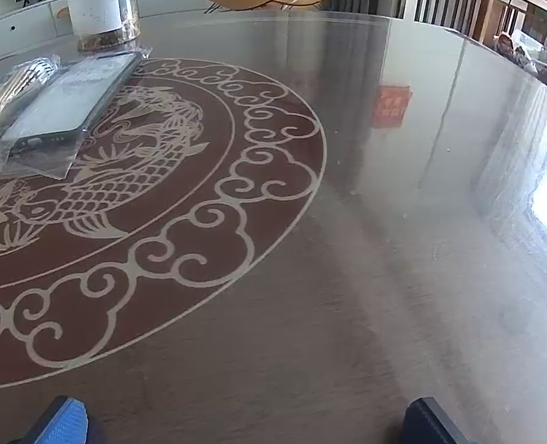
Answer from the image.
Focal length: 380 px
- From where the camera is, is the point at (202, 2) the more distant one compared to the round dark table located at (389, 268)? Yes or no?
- yes
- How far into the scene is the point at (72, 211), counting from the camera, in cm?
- 17.1 centimeters
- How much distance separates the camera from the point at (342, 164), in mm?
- 211 millimeters
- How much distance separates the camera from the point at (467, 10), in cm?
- 164.6 centimeters
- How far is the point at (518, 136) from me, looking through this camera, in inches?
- 11.1 inches
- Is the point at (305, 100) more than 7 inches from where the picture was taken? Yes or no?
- yes
